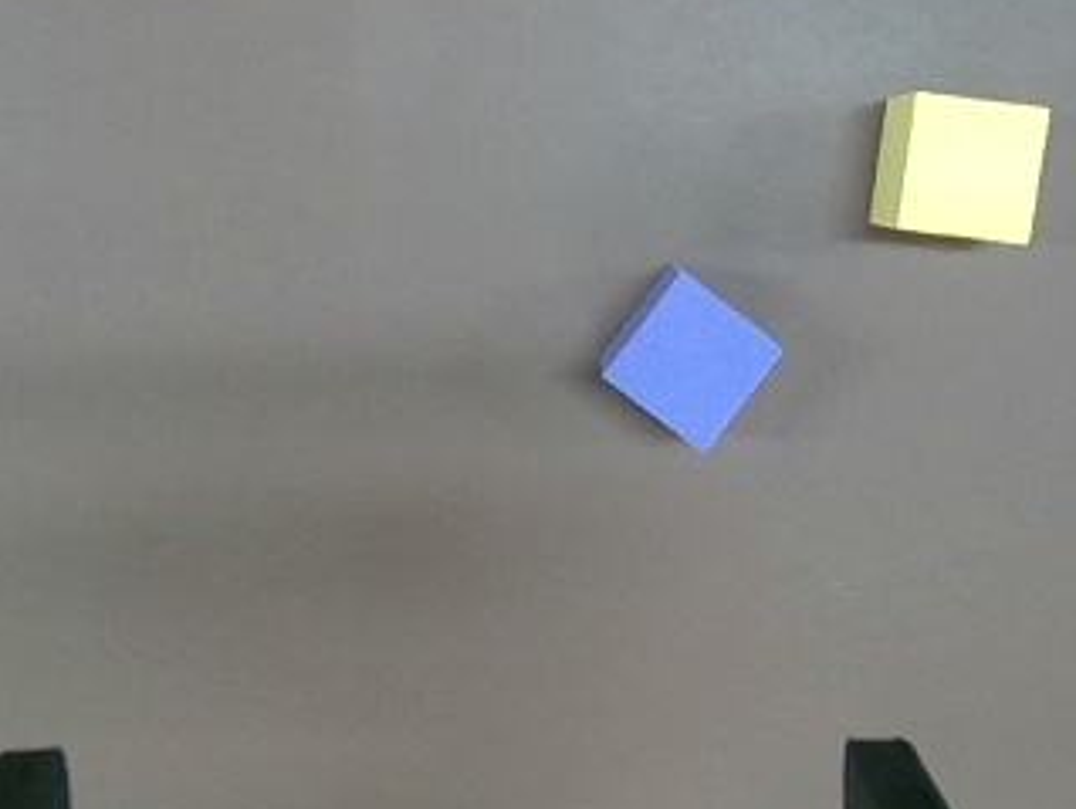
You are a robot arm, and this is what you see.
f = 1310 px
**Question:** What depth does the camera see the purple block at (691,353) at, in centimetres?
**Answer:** 59.5 centimetres

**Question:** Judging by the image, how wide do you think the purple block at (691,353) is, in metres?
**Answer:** 0.065 metres

